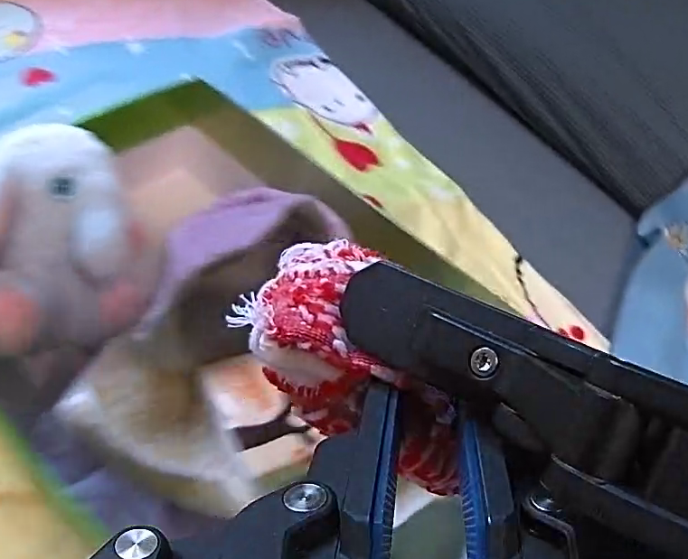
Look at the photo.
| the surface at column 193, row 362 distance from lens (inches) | 8.1 |
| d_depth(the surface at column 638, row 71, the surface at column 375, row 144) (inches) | 3.7 |
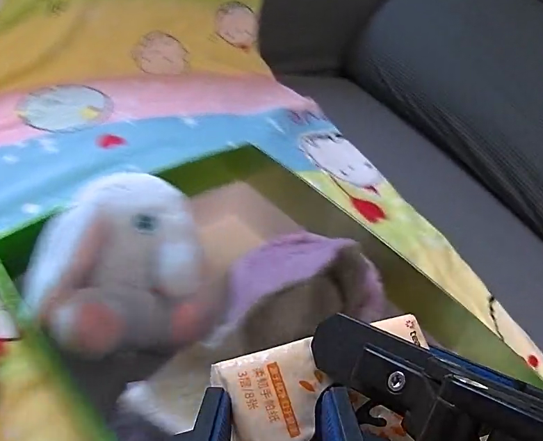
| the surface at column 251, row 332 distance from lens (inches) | 7.2 |
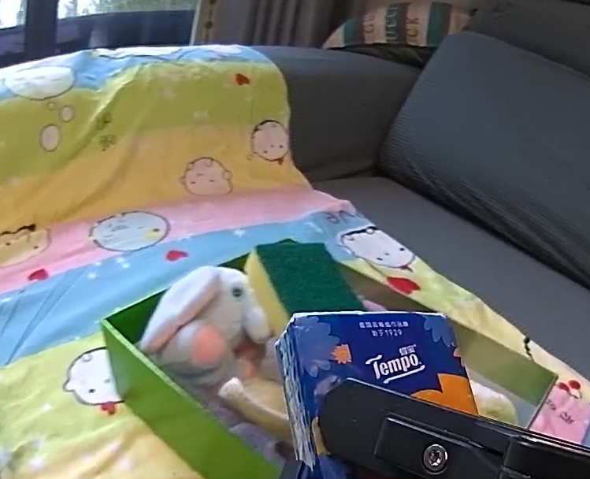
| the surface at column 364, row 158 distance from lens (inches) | 37.2 |
